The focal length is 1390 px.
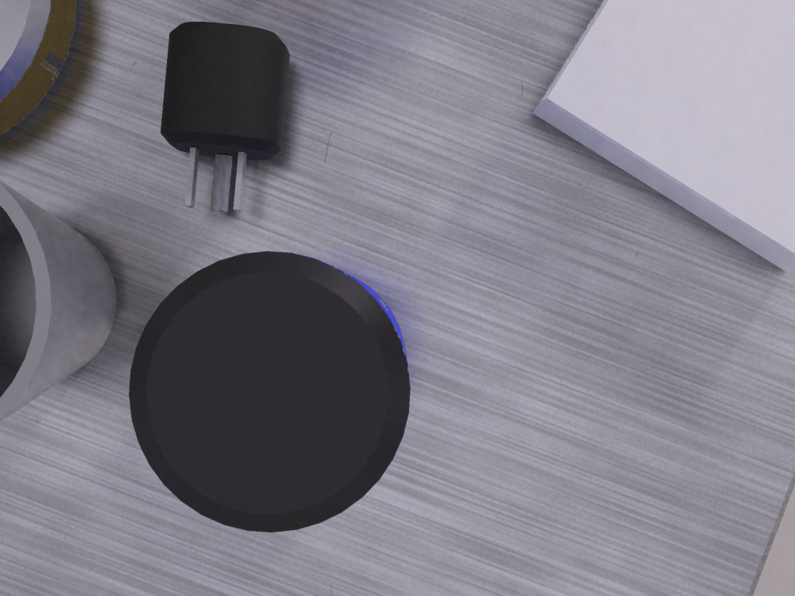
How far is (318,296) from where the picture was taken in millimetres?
258

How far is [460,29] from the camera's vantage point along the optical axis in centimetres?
39.2

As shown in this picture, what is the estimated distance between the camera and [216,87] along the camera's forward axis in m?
0.354

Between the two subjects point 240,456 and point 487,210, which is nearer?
point 240,456

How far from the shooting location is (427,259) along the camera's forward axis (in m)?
0.392

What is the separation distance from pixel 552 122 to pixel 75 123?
134 millimetres

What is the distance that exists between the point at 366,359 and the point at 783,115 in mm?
162

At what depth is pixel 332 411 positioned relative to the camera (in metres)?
0.258

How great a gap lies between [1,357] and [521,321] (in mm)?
146

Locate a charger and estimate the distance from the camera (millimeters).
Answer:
[224,101], 354 millimeters

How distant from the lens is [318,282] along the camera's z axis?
0.258m

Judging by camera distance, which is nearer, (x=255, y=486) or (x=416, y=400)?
(x=255, y=486)

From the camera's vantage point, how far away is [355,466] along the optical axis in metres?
0.258

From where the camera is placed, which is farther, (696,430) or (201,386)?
(696,430)

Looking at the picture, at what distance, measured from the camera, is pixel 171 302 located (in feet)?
0.855

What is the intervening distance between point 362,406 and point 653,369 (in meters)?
0.155

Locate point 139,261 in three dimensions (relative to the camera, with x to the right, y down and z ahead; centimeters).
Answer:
(-7.3, -1.0, 39.2)

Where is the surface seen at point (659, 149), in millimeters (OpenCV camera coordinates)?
(69, -39, 364)
